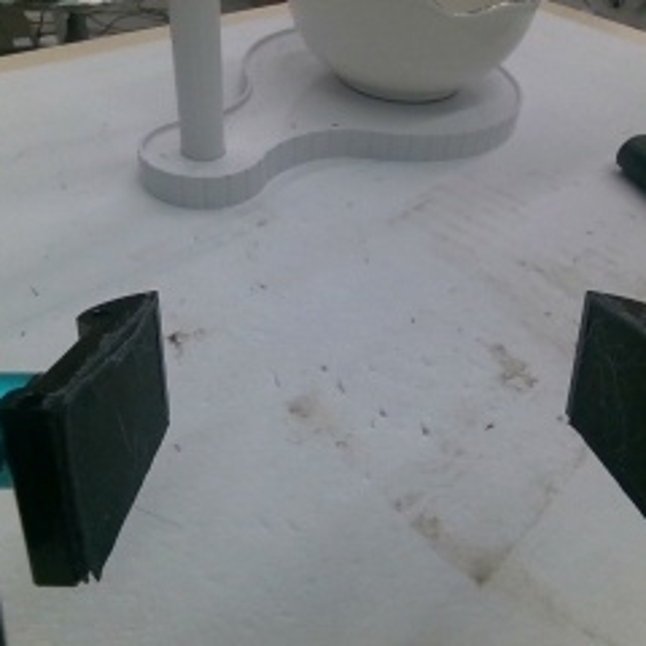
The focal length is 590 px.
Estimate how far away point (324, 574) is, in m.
0.15
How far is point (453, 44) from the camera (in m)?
0.28
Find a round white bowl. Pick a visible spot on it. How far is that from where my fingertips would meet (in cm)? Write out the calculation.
Where the fingertips would meet: at (367, 361), depth ≈ 11.4 cm
Round white bowl: at (407, 47), depth ≈ 28.5 cm
Forward = object depth − fingertip depth = 28.5 − 11.4 = 17.1 cm
Right of the fingertips ≈ 3.4 cm
Down from the fingertips ≈ -14.2 cm
Distance = √(forward² + right² + down²) = √(17.1² + 3.4² + (-14.2)²) = 22.5 cm
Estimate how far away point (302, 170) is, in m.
0.29
